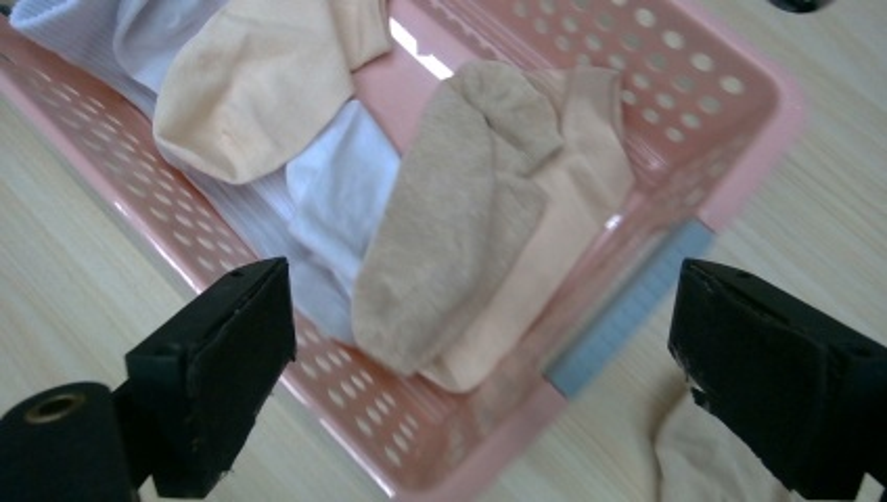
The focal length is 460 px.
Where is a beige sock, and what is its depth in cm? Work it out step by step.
Location: (467, 203)
Edge pixels: (393, 191), (519, 249)
Span in pixels = √((519 - 393)² + (249 - 191)²) = 139 px
Actual span ≈ 7.2 cm
Distance = focal length × actual span / span in pixels = 460 × 7.2 / 139 = 23.8 cm
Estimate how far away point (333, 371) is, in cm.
19.5
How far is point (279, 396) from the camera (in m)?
0.24
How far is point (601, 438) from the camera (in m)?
0.23
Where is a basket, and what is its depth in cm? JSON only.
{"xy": [710, 99], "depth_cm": 19.7}
